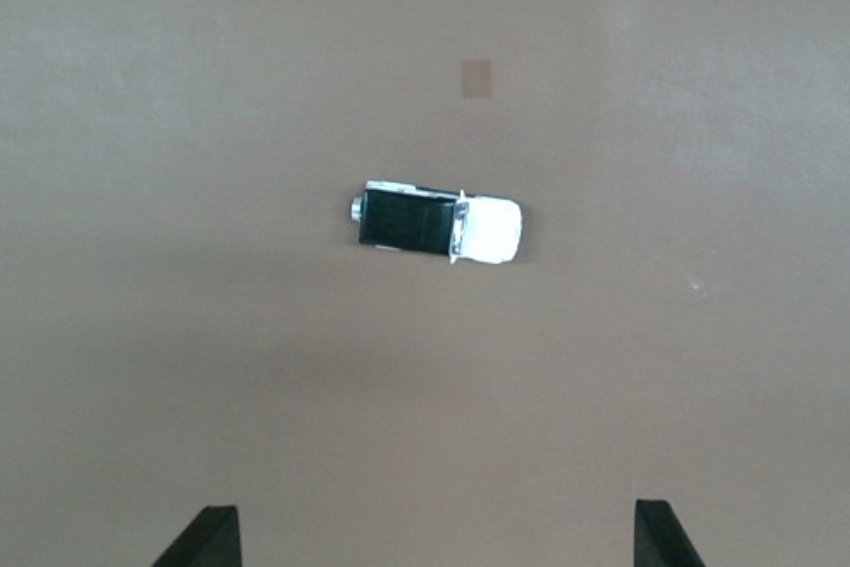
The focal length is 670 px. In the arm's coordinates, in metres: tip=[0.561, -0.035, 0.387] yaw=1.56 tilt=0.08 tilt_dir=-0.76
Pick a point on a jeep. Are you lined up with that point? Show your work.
Jeep: pixel (440, 223)
Where the gripper would land: (498, 269)
Error right in the image ≈ -0.043 m
Error up in the image ≈ 0.042 m
Image right, in the arm's axes = (cos(yaw), sin(yaw)) = (cos(1.56), sin(1.56)) = (0.011, 1.000)
Image up, in the arm's axes = (-sin(yaw), cos(yaw)) = (-1.000, 0.011)
Move = error right × image right + error up × image up = -0.043 × (0.011, 1.000) + 0.042 × (-1.000, 0.011) = (-0.042, -0.043) m
New position = tip + move = (0.561, -0.035) + (-0.042, -0.043) = (0.519, -0.078) m
Length of the move = √((-0.042)² + (-0.043)²) = 0.060 m
Lined up (within 0.02 m)? 0.060 ≥ 0.02, so no
